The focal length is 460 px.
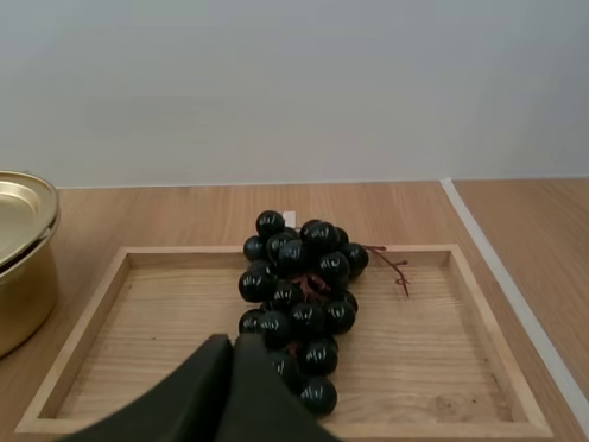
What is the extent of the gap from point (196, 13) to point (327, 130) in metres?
0.159

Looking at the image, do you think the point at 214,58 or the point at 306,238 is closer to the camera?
the point at 306,238

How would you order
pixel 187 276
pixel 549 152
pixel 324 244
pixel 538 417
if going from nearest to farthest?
pixel 538 417, pixel 324 244, pixel 187 276, pixel 549 152

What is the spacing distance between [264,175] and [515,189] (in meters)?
0.258

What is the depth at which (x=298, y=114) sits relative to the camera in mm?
451

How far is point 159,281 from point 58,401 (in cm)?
11.4

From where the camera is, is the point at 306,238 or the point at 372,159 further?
the point at 372,159

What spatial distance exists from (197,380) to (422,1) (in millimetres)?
399

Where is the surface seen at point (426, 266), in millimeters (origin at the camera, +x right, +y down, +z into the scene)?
(100, 35, 349)

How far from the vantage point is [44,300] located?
31.6cm

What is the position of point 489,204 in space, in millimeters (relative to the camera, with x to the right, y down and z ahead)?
(188, -15, 444)

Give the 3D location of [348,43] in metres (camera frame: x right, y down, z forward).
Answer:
(0.048, -0.159, 0.413)

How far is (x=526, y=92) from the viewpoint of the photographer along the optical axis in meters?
0.437

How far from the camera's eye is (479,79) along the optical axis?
431mm

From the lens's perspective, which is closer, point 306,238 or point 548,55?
point 306,238

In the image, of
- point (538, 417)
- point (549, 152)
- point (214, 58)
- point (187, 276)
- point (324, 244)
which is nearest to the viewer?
point (538, 417)

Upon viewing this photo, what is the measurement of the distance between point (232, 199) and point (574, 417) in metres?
0.334

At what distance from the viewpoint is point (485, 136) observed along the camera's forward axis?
46.2 cm

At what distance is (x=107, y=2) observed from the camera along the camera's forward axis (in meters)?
0.396

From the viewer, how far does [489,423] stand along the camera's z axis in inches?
8.70

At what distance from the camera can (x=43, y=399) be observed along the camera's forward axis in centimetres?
23.8

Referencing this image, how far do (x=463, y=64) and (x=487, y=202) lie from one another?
0.132 metres

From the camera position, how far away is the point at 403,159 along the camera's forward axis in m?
0.477
